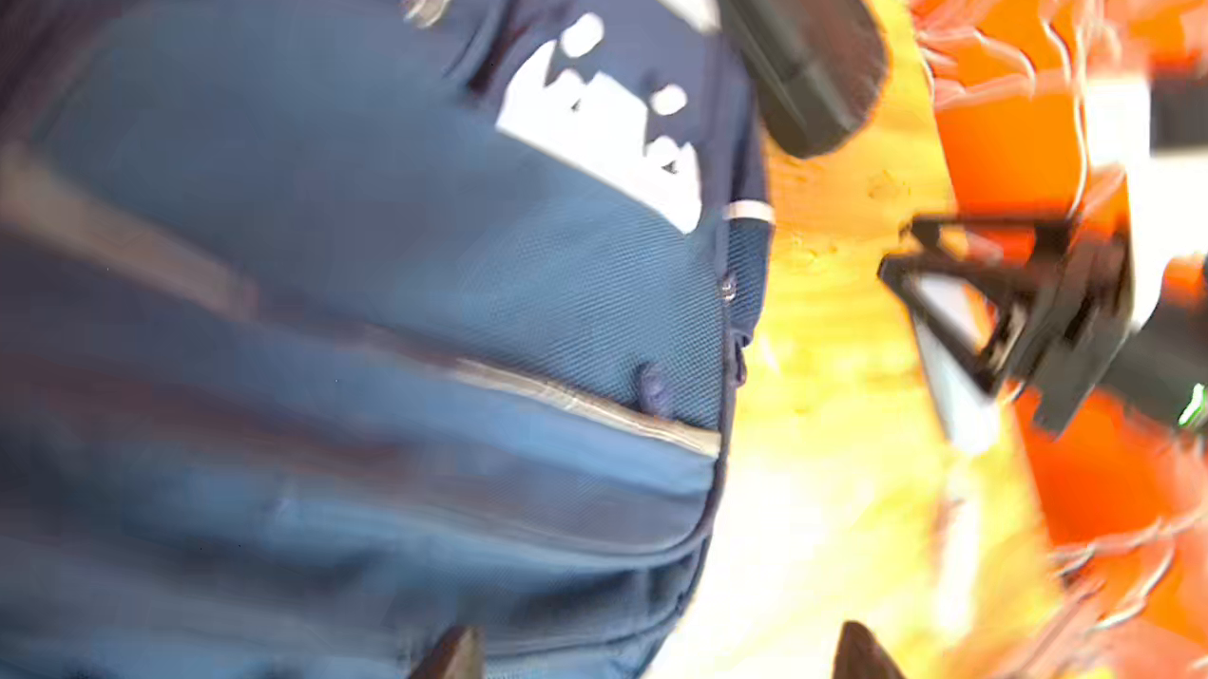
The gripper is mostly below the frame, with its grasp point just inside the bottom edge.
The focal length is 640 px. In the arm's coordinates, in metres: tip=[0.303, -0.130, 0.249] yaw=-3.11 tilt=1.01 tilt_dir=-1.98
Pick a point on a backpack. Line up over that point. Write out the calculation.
Backpack: pixel (255, 284)
Where the gripper would land: (412, 628)
Error right in the image: about -0.058 m
Error up in the image: about 0.089 m
Image right, in the arm's axes = (cos(yaw), sin(yaw)) = (cos(-3.11), sin(-3.11)) = (-1.000, -0.032)
Image up, in the arm's axes = (-sin(yaw), cos(yaw)) = (0.032, -1.000)
Move = error right * image right + error up * image up = -0.058 * (-1.000, -0.032) + 0.089 * (0.032, -1.000) = (0.061, -0.087) m
Target = tip + move = (0.303, -0.130) + (0.061, -0.087) = (0.364, -0.217) m
Distance to move = sqrt(0.061^2 + (-0.087)^2) = 0.106 m
Lined up before moving (within 0.02 m)? 0.106 >= 0.02, so no
